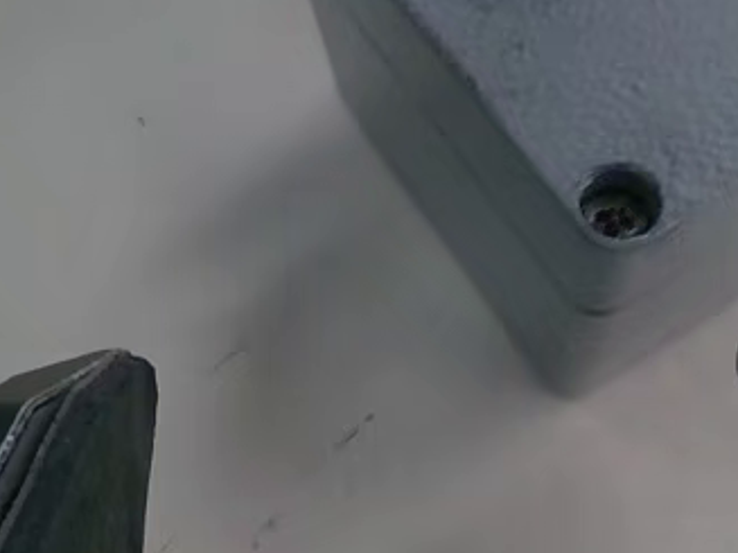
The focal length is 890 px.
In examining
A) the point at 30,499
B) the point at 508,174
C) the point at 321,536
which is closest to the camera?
the point at 30,499

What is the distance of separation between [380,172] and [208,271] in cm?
3.2

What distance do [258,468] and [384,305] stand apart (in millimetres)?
31

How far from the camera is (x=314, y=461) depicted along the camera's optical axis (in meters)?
0.128

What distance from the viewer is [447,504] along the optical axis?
0.123 metres

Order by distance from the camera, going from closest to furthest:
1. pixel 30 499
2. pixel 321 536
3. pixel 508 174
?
pixel 30 499 < pixel 508 174 < pixel 321 536

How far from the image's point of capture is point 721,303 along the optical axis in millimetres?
122

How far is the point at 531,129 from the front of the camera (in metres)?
0.081

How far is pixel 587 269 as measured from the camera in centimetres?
8.5

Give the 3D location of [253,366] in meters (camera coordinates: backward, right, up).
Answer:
(-0.134, -0.017, -0.014)

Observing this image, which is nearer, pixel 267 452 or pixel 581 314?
pixel 581 314

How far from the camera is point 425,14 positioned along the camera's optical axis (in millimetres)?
87

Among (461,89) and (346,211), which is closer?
(461,89)

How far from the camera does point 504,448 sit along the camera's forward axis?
12.6cm

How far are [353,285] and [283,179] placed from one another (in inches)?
0.86

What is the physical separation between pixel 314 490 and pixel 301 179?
5.0 cm

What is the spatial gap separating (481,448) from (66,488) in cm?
7.0

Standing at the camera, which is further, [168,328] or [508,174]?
[168,328]

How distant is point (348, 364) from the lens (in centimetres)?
13.3

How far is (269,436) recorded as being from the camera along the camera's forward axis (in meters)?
0.130

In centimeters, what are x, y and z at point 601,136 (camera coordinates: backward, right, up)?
(-8.1, 2.1, 1.3)

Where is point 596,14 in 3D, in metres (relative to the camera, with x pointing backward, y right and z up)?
(-0.085, 0.022, 0.025)
